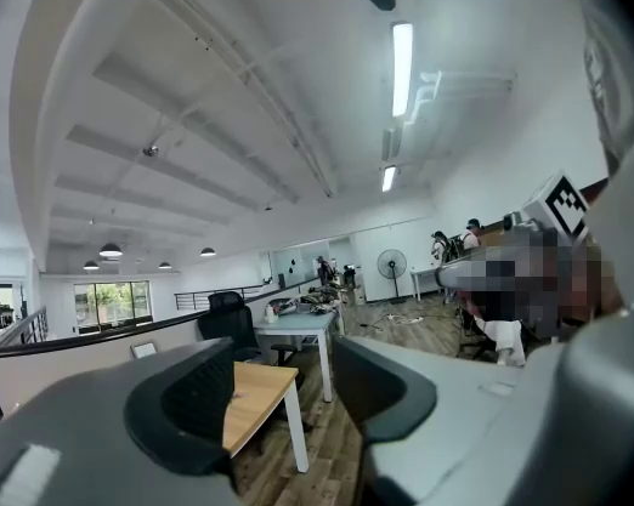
How far away does the spot at pixel (400,330) sit from the point where this was shot (metres)? Reply in plain English. Somewhere near 2.99 metres.
How far away does the spot at pixel (271,129) sit from the point where this was shot (metres)? Reply in plain English. Somewhere near 2.71 metres.
How far away does the spot at pixel (213,141) sit from the point where this was shot (metres)? Reply in plain English. Somewhere near 2.40 metres.
